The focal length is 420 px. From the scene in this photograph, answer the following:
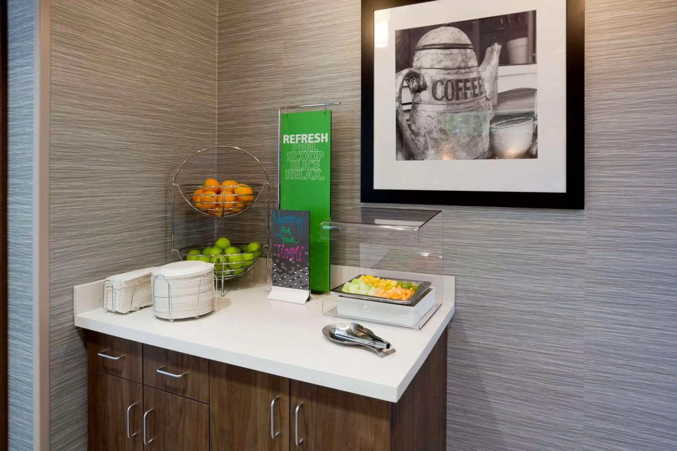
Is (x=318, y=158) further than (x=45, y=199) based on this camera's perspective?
Yes

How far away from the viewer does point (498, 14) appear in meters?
1.46

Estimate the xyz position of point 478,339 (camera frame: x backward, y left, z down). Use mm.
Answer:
(-1541, -515, 420)

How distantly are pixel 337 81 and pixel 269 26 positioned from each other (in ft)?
1.52

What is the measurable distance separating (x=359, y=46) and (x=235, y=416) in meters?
1.44

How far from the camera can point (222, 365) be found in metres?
1.23

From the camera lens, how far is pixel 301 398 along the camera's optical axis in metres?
1.13

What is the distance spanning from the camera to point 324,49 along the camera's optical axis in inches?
70.4

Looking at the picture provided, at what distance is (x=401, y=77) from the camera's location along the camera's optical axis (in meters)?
1.62

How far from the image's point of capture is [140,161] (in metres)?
1.66

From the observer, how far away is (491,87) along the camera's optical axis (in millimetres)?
1471

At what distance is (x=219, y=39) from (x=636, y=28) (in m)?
1.72

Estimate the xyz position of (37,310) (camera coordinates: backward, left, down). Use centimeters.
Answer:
(-132, 95, 27)

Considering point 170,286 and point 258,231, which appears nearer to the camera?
point 170,286

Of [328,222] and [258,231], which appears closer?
[328,222]

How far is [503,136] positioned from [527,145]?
0.28ft

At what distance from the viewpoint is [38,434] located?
134 cm

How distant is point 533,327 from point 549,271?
0.20 meters

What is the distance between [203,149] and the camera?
1.94m

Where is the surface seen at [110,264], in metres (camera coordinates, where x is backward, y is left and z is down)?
(-1.55, 0.85, 0.15)

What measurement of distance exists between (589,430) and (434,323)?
63cm
